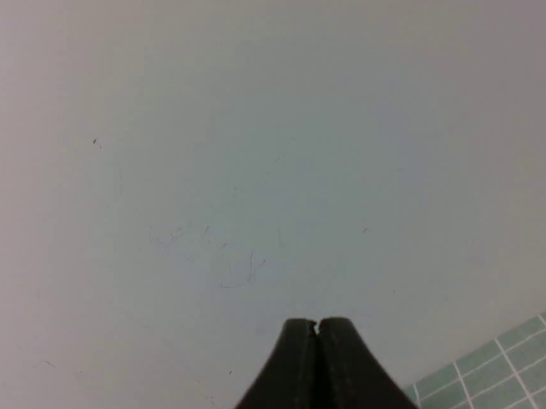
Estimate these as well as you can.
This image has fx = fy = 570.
camera depth of the plain wall at 260,133 ... 569 millimeters
distance camera to the surface at 328,289 ... 599 millimeters
spatial distance the plain wall at 260,133 to the surface at 278,81 ... 53 millimeters
estimated 3D distance, the surface at 108,305 to the surface at 328,289 ... 240 millimeters
lens-to-surface at 427,42 distance ... 528 millimeters
the surface at 386,199 distance to camera ... 568 millimeters
the surface at 344,186 camera range ... 571 millimeters
